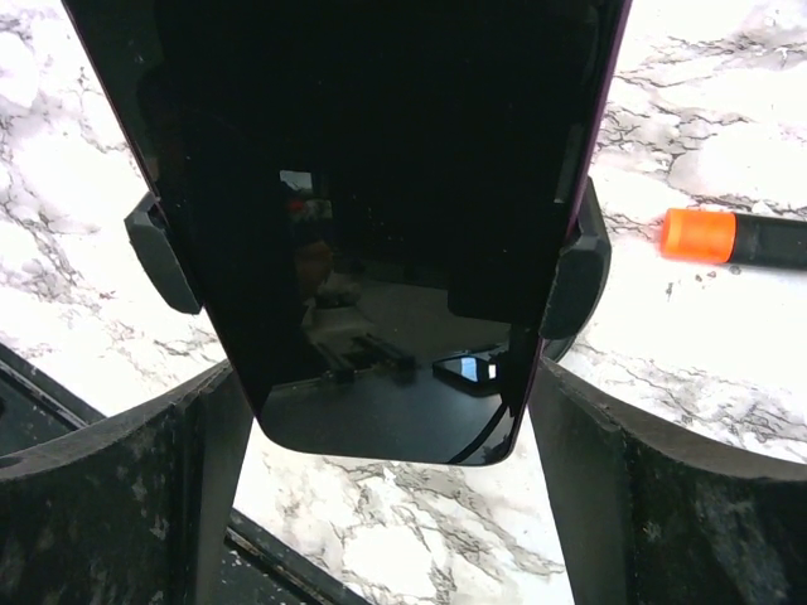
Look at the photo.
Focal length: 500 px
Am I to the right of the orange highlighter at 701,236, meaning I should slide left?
no
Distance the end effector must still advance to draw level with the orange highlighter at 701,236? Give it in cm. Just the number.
11.6
